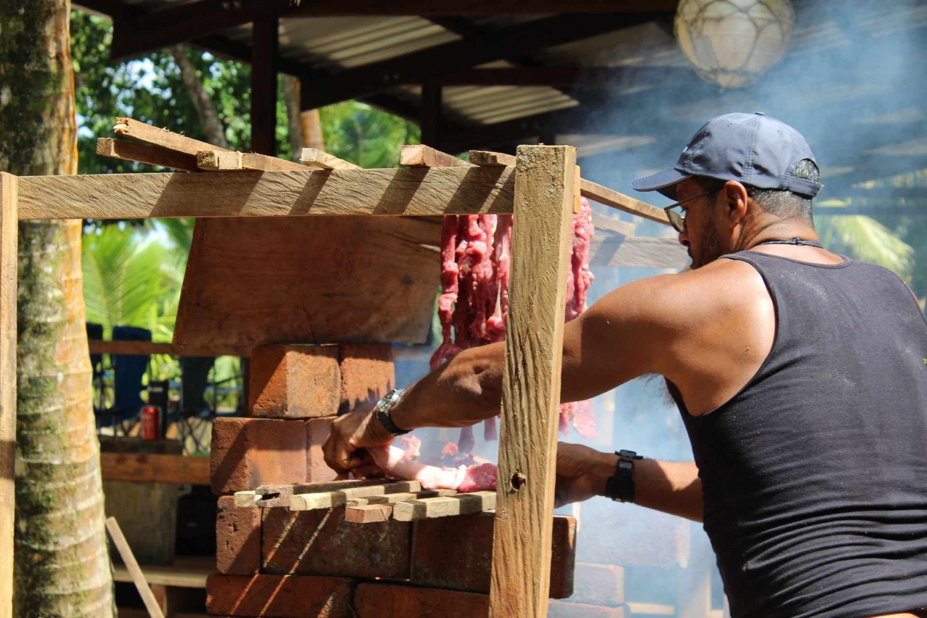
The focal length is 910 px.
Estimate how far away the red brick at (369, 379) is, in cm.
396.7
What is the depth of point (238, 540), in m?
3.33
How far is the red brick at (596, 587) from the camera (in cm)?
474.2
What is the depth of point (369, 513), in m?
2.48
